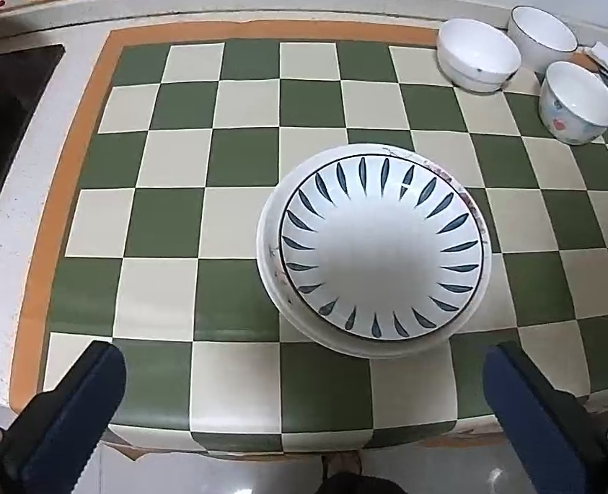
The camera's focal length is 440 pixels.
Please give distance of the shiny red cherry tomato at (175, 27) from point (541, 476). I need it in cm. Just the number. Not found.
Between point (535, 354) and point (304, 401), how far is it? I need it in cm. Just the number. 23.1
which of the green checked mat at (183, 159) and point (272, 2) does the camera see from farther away point (272, 2)
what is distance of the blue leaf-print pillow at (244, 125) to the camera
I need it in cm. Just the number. Not in frame.
